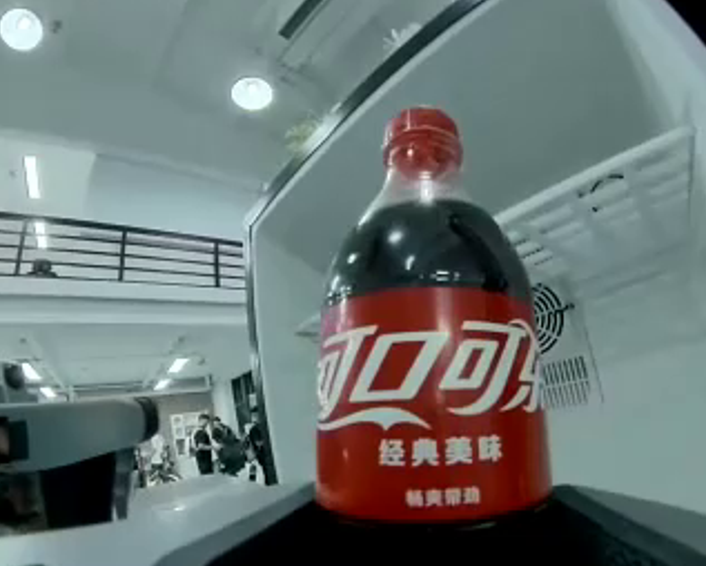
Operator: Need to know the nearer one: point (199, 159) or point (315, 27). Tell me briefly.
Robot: Looks like point (315, 27).
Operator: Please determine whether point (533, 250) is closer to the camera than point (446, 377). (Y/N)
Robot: N.
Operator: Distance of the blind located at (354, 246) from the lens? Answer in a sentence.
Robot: This photo doesn't show any blind.
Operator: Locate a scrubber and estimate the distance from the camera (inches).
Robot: I can't answer that: there isn't a scrubber in the photo.
